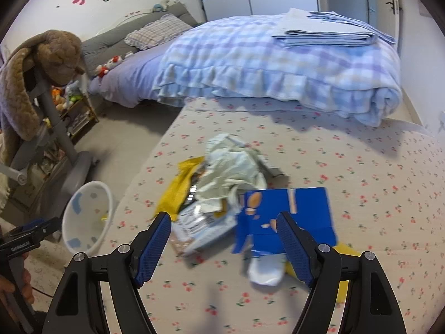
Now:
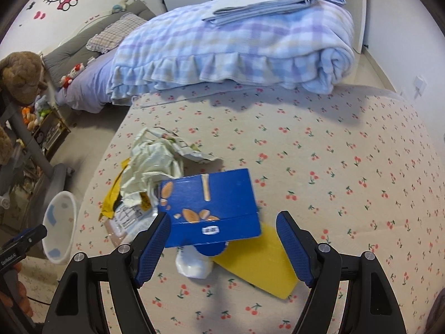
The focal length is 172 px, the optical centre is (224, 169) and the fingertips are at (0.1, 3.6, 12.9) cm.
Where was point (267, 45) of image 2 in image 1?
[333, 75]
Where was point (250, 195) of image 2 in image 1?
[327, 211]
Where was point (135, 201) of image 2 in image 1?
[213, 207]
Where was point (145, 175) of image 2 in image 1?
[229, 182]
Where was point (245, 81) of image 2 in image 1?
[308, 105]
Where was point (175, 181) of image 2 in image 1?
[263, 192]
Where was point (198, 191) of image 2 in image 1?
[284, 204]
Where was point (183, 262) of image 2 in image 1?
[258, 270]
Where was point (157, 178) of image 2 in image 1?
[241, 187]
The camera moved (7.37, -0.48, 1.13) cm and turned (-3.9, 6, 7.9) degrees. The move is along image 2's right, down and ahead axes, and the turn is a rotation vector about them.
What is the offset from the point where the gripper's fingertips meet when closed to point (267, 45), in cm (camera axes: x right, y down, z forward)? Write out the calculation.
Same point in image 1: (333, 75)
Lens distortion: too large to triangulate
Depth by eye ≈ 22.6 cm
Right of the camera ≈ 7.2 cm
Down from the camera ≈ -20.5 cm
Offset = (right, down, depth) - fingertips = (7.2, -20.5, 22.6) - (0.1, 3.6, 12.9) = (7.1, -24.1, 9.7) cm
Would the fingertips close on that exact spot? no
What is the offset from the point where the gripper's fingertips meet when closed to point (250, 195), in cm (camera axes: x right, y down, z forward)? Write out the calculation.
Same point in image 1: (327, 211)
Lens distortion: too large to triangulate
Depth by eye ≈ 15.6 cm
Right of the camera = (x - centre x) * depth / focal length = (250 - 224) * 15.6 / 172 = 2.4 cm
Down from the camera = (y - centre y) * depth / focal length = (195 - 169) * 15.6 / 172 = 2.4 cm
Offset = (right, down, depth) - fingertips = (2.4, 2.4, 15.6) - (0.1, 3.6, 12.9) = (2.3, -1.2, 2.7) cm
Would the fingertips close on that exact spot? no
